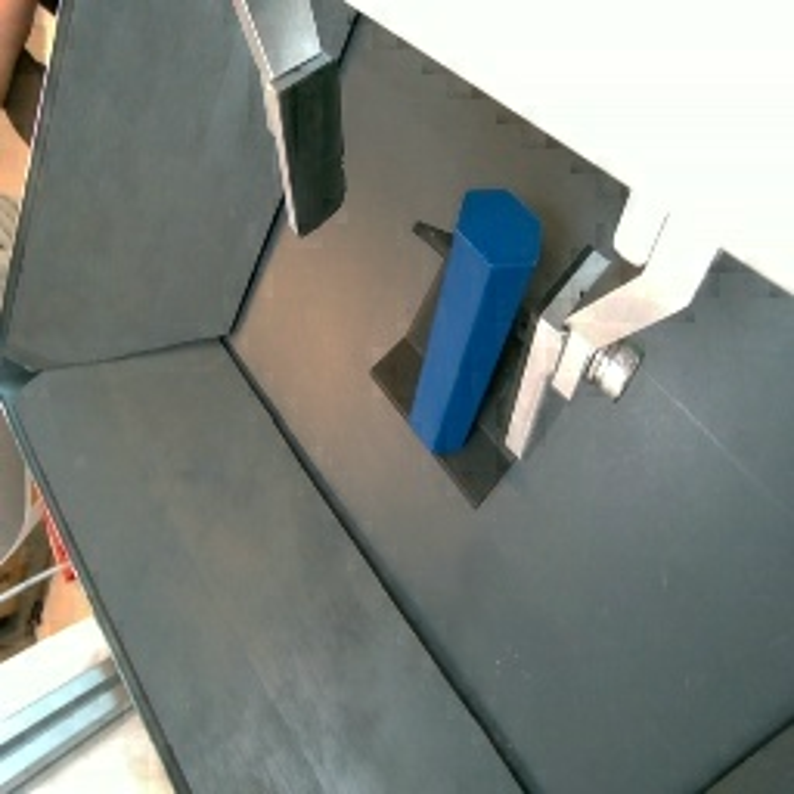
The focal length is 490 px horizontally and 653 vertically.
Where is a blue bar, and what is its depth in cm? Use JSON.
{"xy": [494, 255], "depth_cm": 25.0}
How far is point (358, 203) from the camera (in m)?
0.437
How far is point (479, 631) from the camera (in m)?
0.410
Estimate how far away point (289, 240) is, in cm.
48.1
